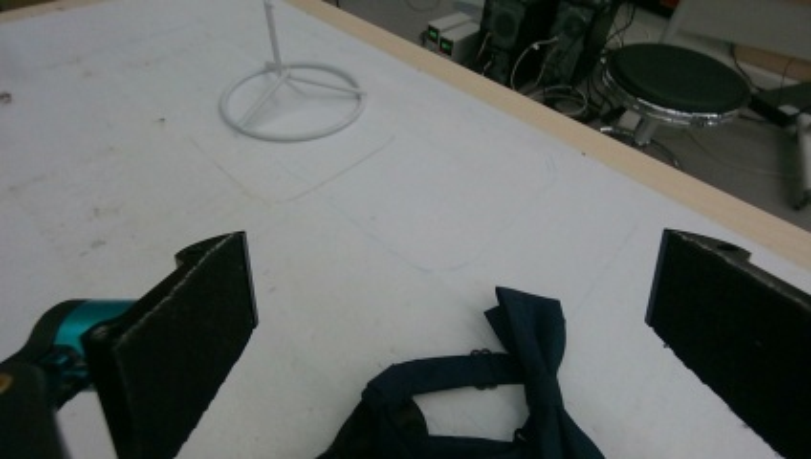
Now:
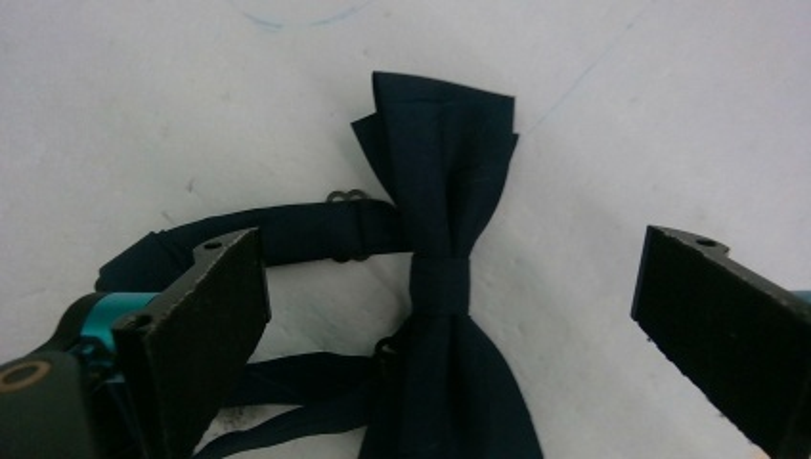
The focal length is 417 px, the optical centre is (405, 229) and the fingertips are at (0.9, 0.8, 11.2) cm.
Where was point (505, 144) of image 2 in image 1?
[560, 323]
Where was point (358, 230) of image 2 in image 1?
[490, 368]
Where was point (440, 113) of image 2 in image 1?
[525, 307]
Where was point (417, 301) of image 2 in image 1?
[532, 405]
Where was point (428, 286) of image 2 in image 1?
[540, 390]
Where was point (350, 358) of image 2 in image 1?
[499, 442]
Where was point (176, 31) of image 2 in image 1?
[380, 274]
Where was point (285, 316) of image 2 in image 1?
[452, 422]
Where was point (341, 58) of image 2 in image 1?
[464, 285]
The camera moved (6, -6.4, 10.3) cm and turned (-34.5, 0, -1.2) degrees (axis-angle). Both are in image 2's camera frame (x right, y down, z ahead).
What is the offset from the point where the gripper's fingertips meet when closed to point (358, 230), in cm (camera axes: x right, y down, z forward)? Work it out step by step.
Same point in image 1: (490, 368)
Lens distortion: small
Corrected for the turn = (490, 368) rotated by (34.5, 0, 1.2) degrees = (489, 111)
Disparity in x = 489 - 358 = 131 px
Pixels from centre = 489 - 405 = 84 px
Depth = (focal length * move right - pixels from centre * move ahead) / disparity = (417 * 6 - 84 * 10.3) / 131 = (2502 - 865.2) / 131 = 1636.8 / 131 = 12.5 cm
Right of the camera = (x - centre x) * depth / focal length = (358 - 405) * 12.5 / 417 = -1.4 cm
Down from the camera = (y - centre y) * depth / focal length = (230 - 229) * 12.5 / 417 = 0.0 cm
From the fingertips = (right, down, depth) - fingertips = (-1.4, 0.0, 12.5) - (0.9, 0.8, 11.2) = (-2.3, -0.8, 1.3) cm
Between the fingers? maybe
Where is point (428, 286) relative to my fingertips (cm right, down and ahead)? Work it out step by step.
Same point in image 1: (540, 390)
Lens distortion: small
Corrected for the turn = (540, 390) rotated by (34.5, 0, 1.2) degrees = (534, 132)
Disparity in y = 132 - 286 = -154 px
Pixels from centre = 132 - 229 = -97 px
Depth = (focal length * move down - pixels from centre * move ahead) / disparity = (417 * (-6.4) - (-97) * 10.3) / (-154) = (-2668.8 - (-999.1)) / (-154) = -1669.7 / (-154) = 10.8 cm
Right of the camera = (x - centre x) * depth / focal length = (428 - 405) * 10.8 / 417 = 0.6 cm
Down from the camera = (y - centre y) * depth / focal length = (286 - 229) * 10.8 / 417 = 1.5 cm
From the fingertips = (right, down, depth) - fingertips = (0.6, 1.5, 10.8) - (0.9, 0.8, 11.2) = (-0.3, 0.7, -0.4) cm
Between the fingers? yes
